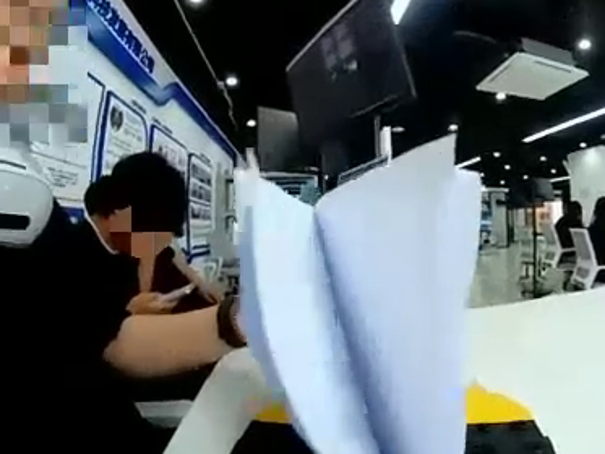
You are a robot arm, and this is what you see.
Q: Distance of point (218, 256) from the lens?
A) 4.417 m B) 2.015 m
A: A
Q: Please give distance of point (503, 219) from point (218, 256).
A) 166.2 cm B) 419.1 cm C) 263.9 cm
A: B
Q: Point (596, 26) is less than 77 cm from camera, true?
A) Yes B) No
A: B
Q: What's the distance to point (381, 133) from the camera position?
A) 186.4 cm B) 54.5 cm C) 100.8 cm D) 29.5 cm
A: C
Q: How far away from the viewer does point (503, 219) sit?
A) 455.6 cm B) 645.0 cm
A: A
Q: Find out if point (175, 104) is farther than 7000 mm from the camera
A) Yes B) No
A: B
